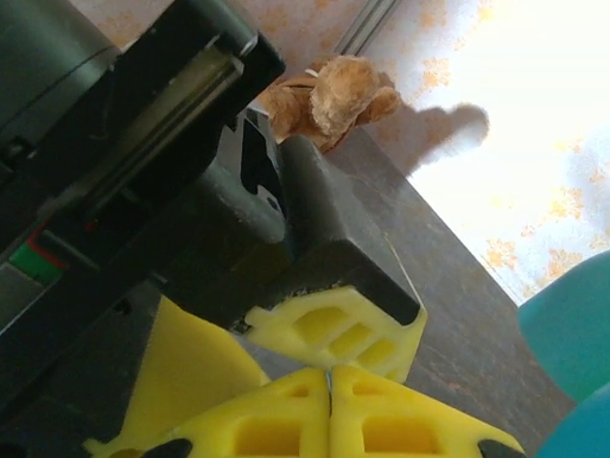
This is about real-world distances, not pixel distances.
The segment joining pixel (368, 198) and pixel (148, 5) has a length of 37.2 cm.
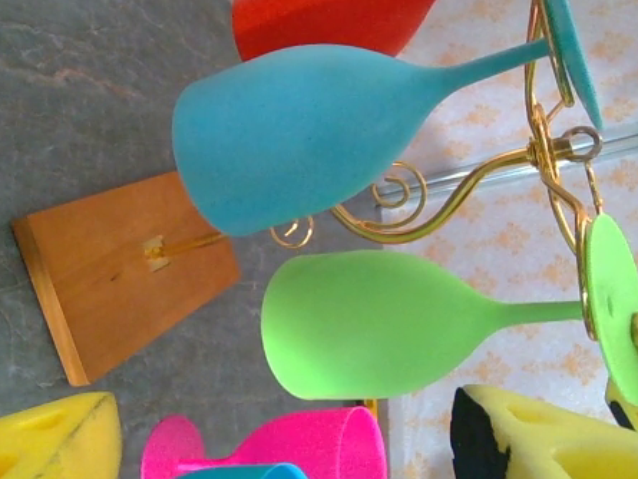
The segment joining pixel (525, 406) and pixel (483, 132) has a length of 91.5 cm.
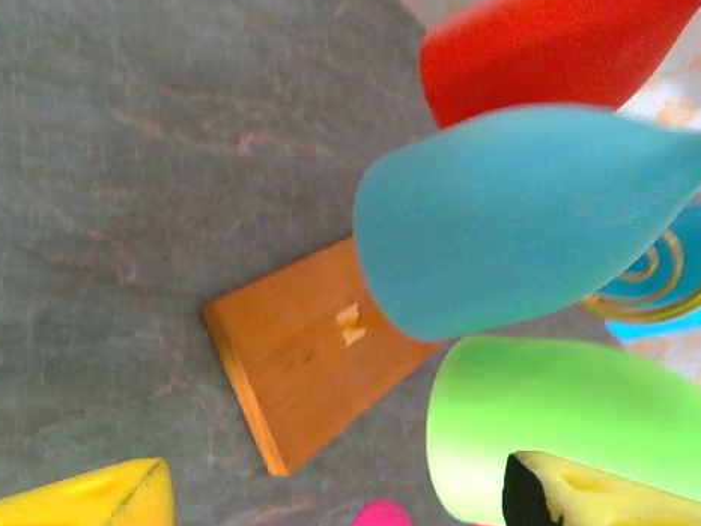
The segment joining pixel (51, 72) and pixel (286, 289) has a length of 19.4 cm.
